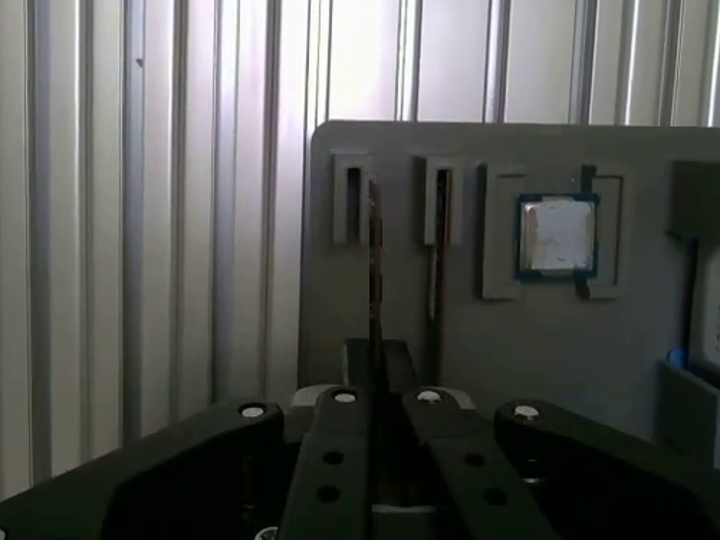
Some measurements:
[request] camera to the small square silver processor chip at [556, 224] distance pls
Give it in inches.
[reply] 9.3 inches
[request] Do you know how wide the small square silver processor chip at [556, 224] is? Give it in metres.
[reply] 0.032 metres
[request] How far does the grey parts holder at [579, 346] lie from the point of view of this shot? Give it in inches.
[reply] 10.0 inches
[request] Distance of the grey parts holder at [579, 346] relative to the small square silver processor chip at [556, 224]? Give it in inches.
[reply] 2.4 inches
